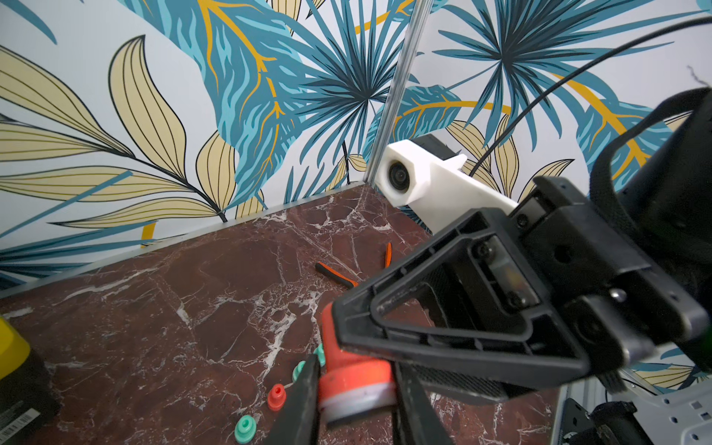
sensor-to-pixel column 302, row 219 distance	68.0 centimetres
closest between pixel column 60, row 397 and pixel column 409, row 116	Pixel column 60, row 397
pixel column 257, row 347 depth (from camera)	41.6 centimetres
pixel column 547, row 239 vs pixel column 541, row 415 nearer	Pixel column 547, row 239
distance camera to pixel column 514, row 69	57.9 centimetres
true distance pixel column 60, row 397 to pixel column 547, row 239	53.5 centimetres
